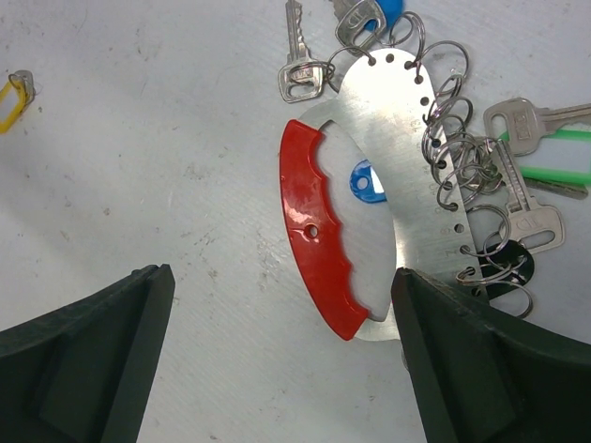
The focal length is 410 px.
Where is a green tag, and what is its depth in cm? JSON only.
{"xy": [589, 163], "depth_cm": 17.0}
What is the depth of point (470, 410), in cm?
8.9
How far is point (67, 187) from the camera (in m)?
0.29
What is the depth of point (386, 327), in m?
0.21
